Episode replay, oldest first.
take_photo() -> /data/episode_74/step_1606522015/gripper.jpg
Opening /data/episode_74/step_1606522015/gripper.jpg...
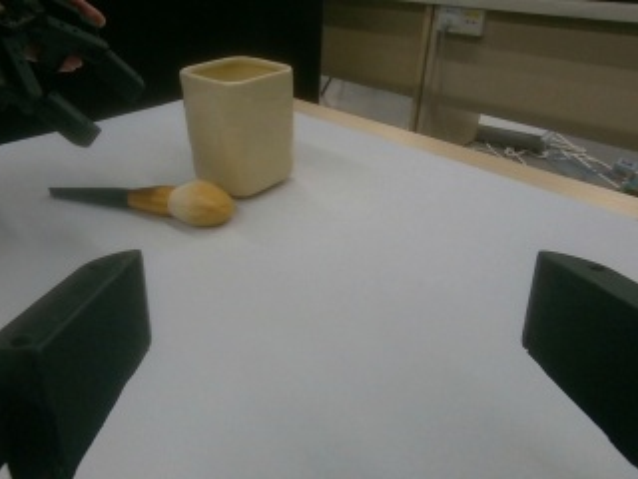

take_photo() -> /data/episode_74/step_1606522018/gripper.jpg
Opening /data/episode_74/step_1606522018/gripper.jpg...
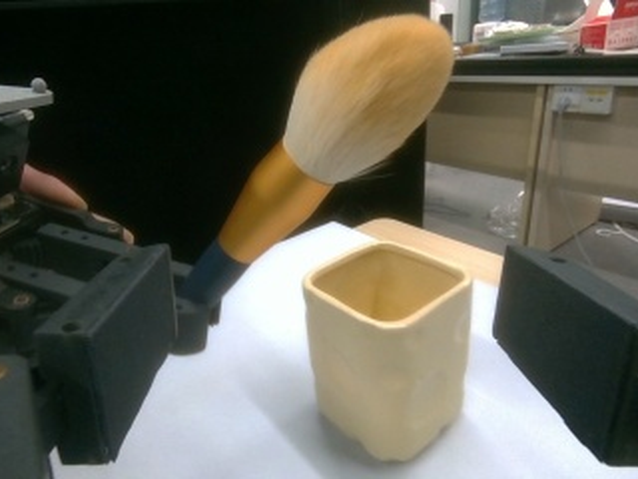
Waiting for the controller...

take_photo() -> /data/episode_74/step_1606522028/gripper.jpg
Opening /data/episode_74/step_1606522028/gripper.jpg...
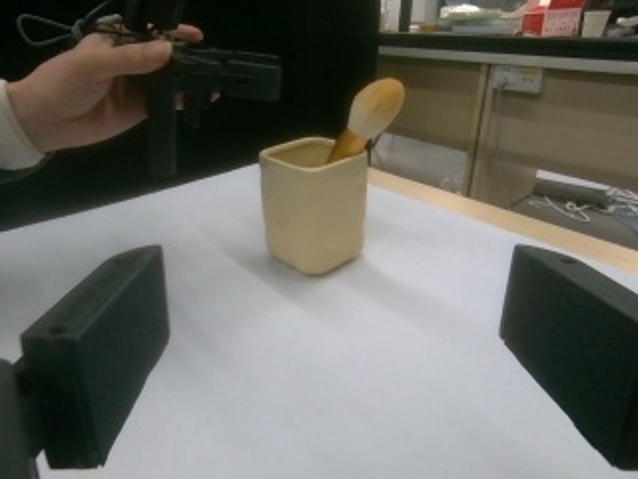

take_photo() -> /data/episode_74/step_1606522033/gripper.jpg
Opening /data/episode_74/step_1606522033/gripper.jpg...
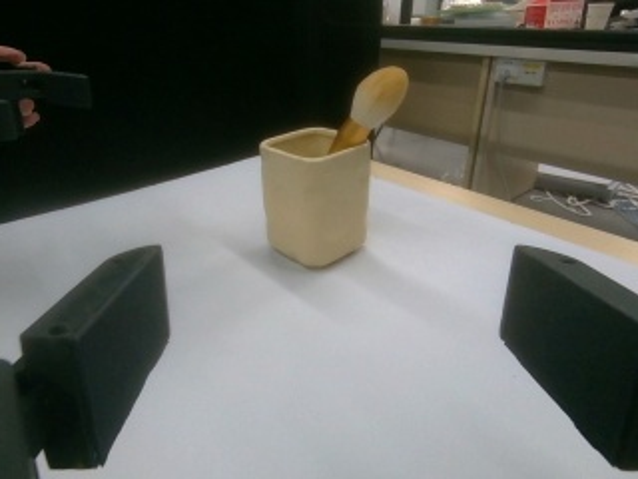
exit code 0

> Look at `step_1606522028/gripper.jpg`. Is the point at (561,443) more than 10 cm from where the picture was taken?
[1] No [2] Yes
2
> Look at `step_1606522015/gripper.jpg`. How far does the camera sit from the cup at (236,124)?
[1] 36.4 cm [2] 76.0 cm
1
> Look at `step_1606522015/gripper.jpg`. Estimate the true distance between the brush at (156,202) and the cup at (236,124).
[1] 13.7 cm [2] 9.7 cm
2
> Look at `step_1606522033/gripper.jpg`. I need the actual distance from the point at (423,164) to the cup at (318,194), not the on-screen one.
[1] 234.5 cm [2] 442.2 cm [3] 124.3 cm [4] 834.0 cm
1
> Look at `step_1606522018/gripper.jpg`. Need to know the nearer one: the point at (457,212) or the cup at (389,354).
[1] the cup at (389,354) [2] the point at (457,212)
1
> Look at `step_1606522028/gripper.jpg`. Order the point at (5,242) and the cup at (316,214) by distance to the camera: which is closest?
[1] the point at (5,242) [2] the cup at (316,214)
2
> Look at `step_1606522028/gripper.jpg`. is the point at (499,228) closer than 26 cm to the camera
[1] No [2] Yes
1
